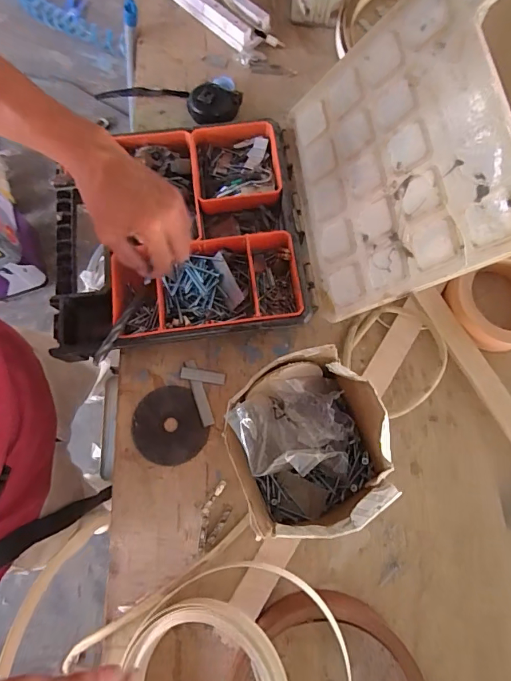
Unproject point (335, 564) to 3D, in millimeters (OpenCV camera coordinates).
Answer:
(87, 237, 475)

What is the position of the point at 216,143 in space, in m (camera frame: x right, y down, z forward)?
(-0.052, -0.272, 0.568)

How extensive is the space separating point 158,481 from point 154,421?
0.067m

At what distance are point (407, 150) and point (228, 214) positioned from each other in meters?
0.236

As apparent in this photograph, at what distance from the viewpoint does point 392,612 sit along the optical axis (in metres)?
0.461

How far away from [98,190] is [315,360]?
26.0cm

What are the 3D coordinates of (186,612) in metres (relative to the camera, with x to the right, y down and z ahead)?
(-0.066, 0.261, 0.434)

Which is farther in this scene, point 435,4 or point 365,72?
point 365,72

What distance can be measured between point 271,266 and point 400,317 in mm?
173

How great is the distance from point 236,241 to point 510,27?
0.337 meters

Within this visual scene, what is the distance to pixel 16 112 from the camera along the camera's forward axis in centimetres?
36.1

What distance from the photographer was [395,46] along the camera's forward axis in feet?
1.396

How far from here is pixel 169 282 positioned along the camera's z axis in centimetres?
51.6

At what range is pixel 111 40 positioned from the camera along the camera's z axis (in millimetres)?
1620

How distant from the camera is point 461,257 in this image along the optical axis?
0.381 m

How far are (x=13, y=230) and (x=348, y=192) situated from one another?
1.088m

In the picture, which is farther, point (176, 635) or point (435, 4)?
point (176, 635)

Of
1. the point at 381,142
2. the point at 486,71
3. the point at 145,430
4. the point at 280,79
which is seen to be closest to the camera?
the point at 486,71

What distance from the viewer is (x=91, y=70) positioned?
168.0 cm

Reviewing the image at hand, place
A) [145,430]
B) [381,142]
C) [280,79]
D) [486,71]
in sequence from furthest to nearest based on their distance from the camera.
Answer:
1. [280,79]
2. [145,430]
3. [381,142]
4. [486,71]

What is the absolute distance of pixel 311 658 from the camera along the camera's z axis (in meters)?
0.456

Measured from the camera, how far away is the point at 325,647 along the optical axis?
458mm
